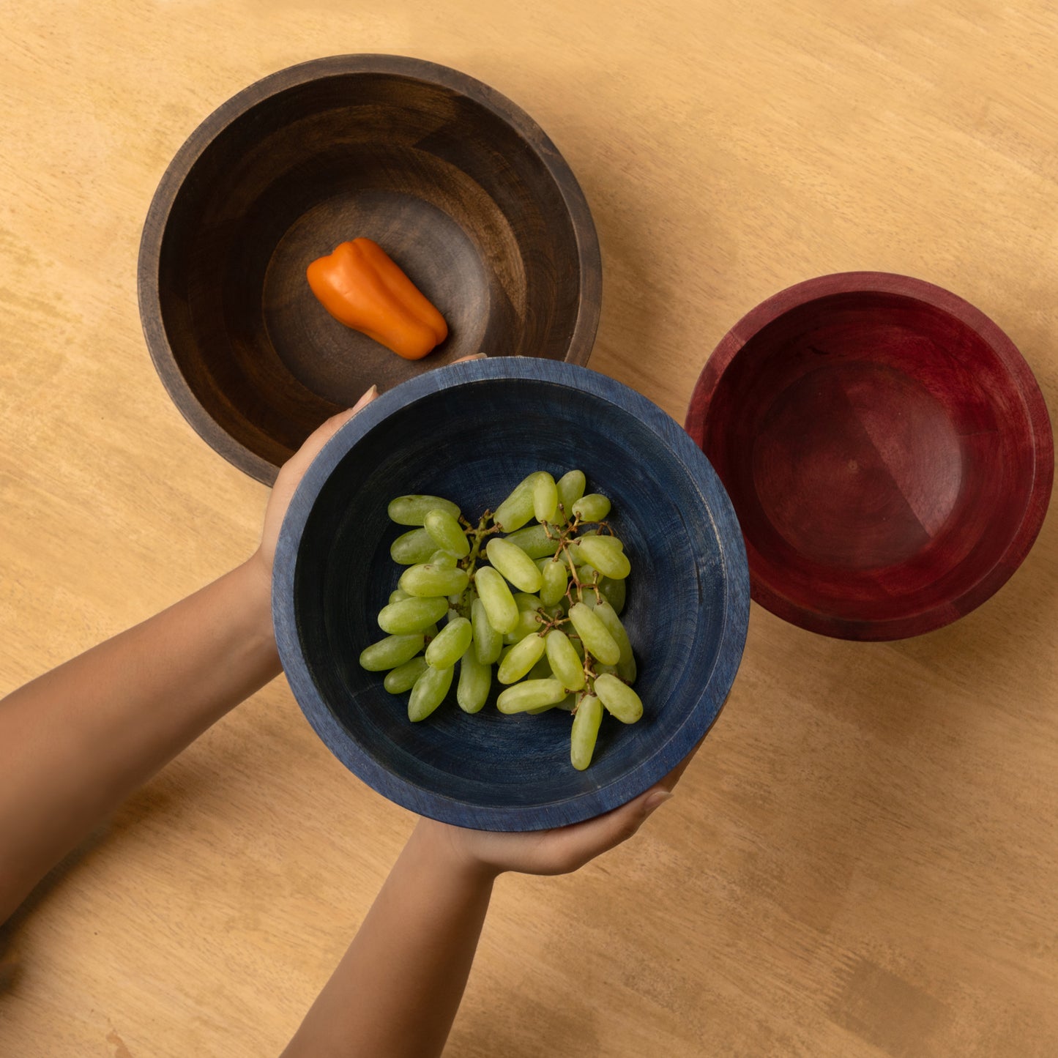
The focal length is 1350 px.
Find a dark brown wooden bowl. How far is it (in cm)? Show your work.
Location: (342, 192)
Edges: (142, 318), (567, 166)
Apparent size = √((567 − 142)² + (318 − 166)²) = 451 px
Physical size ≈ 27.9 cm
Depth = focal length × physical size ÷ apparent size = 1350 × 27.9 ÷ 451 = 83.5 cm
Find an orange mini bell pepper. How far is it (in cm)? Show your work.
Location: (377, 299)
Edges: (320, 257), (436, 344)
Apparent size = √((436 − 320)² + (344 − 257)²) = 145 px
Physical size ≈ 9.1 cm
Depth = focal length × physical size ÷ apparent size = 1350 × 9.1 ÷ 145 = 84.7 cm
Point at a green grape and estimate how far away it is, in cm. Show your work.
Location: (618, 639)
Edges: (603, 600), (634, 682)
Apparent size = √((634 − 603)² + (682 − 600)²) = 88 px
Physical size ≈ 4.6 cm
Depth = focal length × physical size ÷ apparent size = 1350 × 4.6 ÷ 88 = 70.6 cm
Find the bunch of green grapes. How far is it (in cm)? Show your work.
Location: (512, 608)
Edges: (392, 554), (635, 660)
Apparent size = √((635 − 392)² + (660 − 554)²) = 265 px
Physical size ≈ 14.0 cm
Depth = focal length × physical size ÷ apparent size = 1350 × 14.0 ÷ 265 = 71.3 cm
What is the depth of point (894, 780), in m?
0.86
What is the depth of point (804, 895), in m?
0.87
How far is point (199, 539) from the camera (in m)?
0.87
